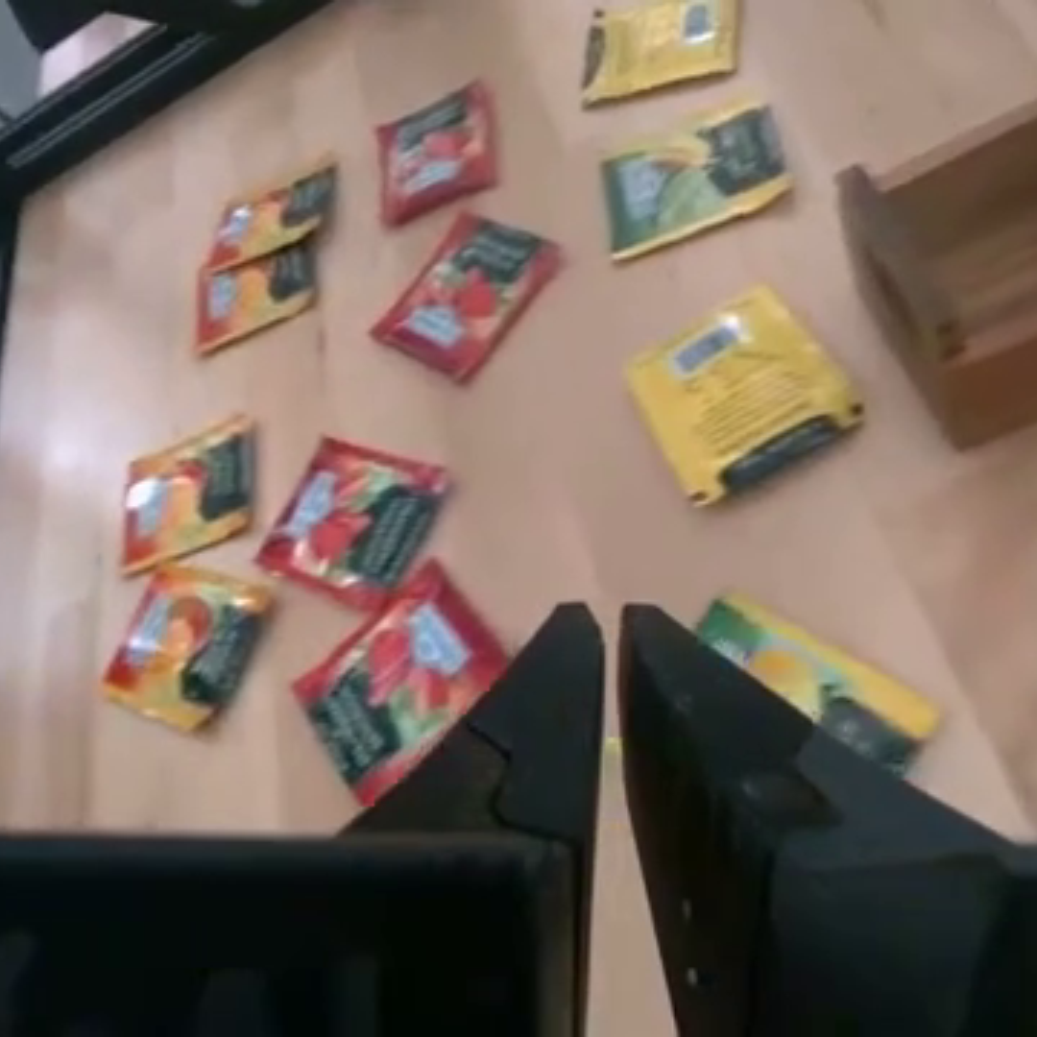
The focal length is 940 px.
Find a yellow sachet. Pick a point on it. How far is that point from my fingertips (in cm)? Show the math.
Where the fingertips would meet: pixel (599, 673), depth ≈ 10.9 cm
Yellow sachet: pixel (747, 398), depth ≈ 33.3 cm
Ahead = object depth - fingertip depth = 33.3 - 10.9 = 22.4 cm
Right of the fingertips ≈ 7.4 cm
Down from the fingertips ≈ -5.9 cm
Straight-line distance = √(ahead² + right² + down²) = √(22.4² + 7.4² + (-5.9)²) = 24.3 cm
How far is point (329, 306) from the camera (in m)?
0.47
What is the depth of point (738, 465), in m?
0.32
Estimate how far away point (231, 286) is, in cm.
50.6
